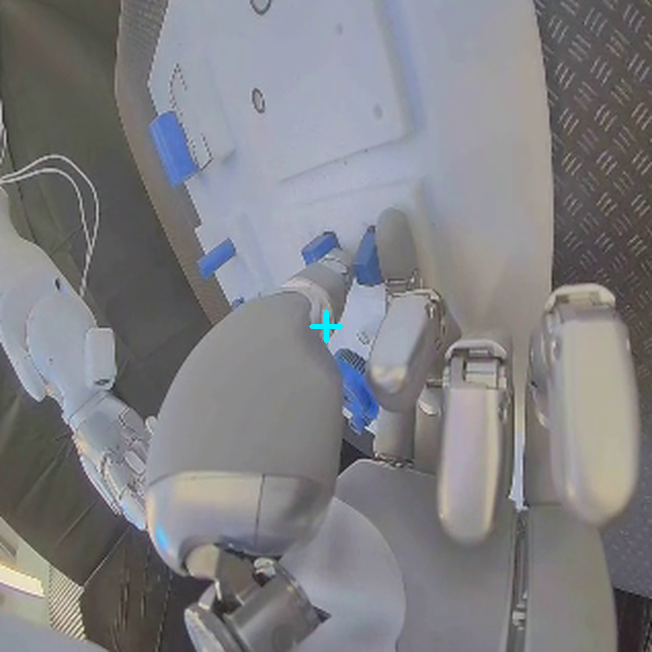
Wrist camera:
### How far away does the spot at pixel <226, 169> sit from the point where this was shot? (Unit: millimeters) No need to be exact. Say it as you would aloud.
two hundred twenty-one millimetres

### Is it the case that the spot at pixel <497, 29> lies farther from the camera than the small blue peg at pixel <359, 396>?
no

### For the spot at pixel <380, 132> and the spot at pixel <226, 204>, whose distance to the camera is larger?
the spot at pixel <226, 204>

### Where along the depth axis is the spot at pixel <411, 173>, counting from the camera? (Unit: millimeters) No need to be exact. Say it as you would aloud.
one hundred four millimetres

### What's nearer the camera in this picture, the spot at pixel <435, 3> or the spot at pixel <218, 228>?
the spot at pixel <435, 3>

